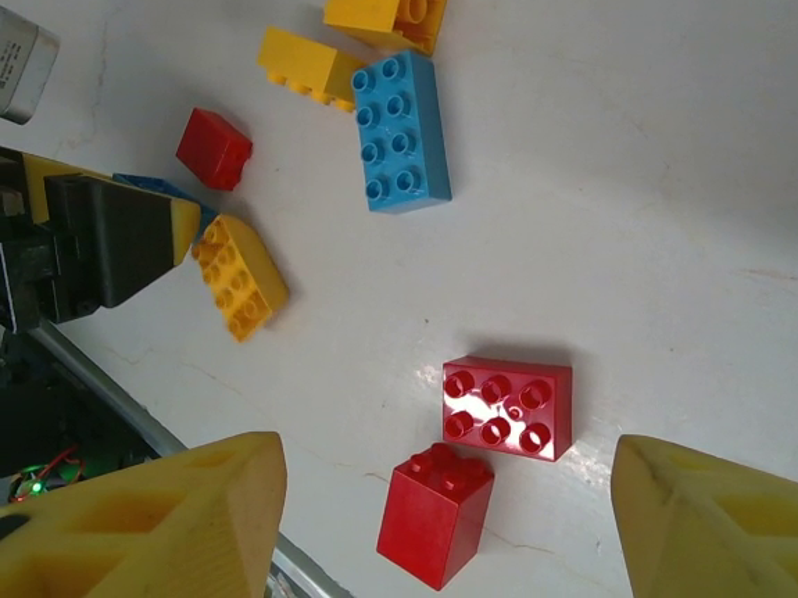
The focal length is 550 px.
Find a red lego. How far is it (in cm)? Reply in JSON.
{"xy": [439, 490], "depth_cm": 20.9}
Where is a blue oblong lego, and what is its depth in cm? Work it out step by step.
Position in the image: (396, 92)
Edges: (389, 58), (410, 209)
Size in pixels = √((410 − 389)² + (209 − 58)²) = 152 px
True size ≈ 6.4 cm
Distance = focal length × true size ÷ size in pixels = 550 × 6.4 ÷ 152 = 23.2 cm
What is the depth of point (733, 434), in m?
0.184
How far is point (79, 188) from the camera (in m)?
0.235
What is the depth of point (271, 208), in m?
0.297
